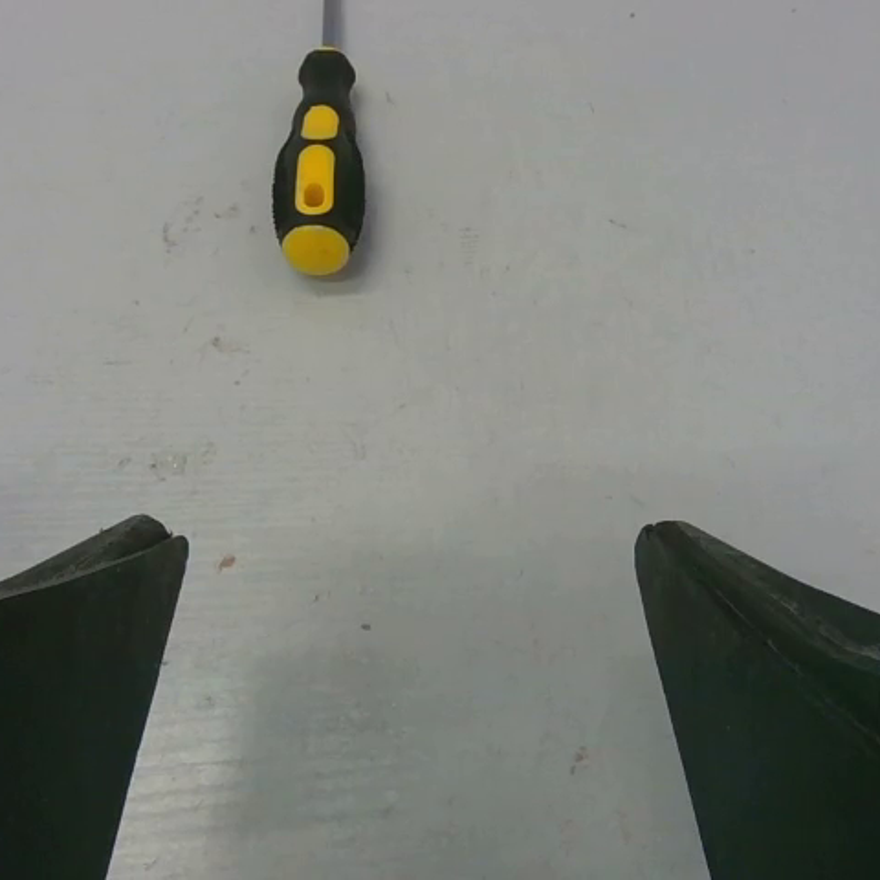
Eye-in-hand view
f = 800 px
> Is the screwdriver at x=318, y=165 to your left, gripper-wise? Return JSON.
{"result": true}
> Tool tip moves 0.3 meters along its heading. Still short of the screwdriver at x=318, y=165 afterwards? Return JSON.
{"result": false}
